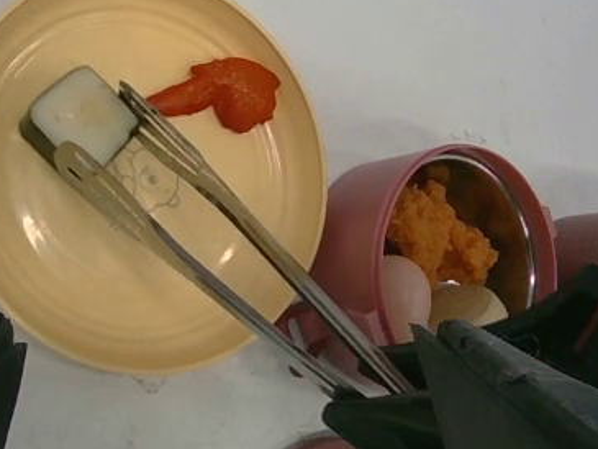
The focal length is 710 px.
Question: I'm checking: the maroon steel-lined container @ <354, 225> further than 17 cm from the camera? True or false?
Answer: true

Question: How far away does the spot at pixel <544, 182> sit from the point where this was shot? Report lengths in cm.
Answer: ~55.3 cm

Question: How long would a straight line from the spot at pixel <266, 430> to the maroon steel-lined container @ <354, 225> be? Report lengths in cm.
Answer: ~12.5 cm

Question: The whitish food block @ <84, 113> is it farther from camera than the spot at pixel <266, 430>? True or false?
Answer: false

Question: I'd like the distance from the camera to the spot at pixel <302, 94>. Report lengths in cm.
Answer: ~39.7 cm

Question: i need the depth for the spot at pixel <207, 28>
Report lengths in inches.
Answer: ~14.9 in

